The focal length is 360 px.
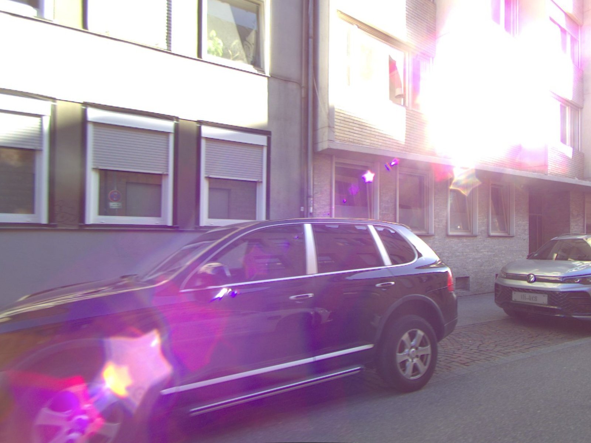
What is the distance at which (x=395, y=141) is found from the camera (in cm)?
804

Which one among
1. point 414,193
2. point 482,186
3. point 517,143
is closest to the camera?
point 414,193

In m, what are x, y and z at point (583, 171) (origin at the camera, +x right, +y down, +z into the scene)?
(9.67, -1.63, 11.84)

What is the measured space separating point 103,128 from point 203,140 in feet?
4.72

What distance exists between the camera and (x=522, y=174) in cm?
959

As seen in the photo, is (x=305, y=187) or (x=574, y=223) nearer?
(x=305, y=187)

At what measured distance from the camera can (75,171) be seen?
5242 millimetres

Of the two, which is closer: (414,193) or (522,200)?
(414,193)

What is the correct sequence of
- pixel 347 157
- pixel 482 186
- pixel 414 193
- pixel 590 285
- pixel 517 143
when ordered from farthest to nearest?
pixel 517 143 > pixel 482 186 > pixel 414 193 > pixel 347 157 > pixel 590 285

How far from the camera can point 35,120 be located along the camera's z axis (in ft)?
16.4

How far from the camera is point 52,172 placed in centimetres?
510

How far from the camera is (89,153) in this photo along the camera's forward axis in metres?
5.32

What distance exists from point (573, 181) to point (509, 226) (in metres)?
2.53

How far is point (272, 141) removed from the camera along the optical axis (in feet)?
21.6

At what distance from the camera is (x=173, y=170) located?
230 inches

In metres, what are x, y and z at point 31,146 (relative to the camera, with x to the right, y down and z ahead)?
(-3.52, -0.96, 5.02)

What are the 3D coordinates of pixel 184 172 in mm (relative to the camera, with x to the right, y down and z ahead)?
(-1763, -753, 5894)

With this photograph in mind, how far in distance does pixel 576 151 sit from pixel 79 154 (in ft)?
46.9

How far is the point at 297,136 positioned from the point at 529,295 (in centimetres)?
494

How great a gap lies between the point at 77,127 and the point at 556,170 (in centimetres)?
1252

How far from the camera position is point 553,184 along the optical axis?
11.3m

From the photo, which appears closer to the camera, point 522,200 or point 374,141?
point 374,141

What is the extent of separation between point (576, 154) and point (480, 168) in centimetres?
586
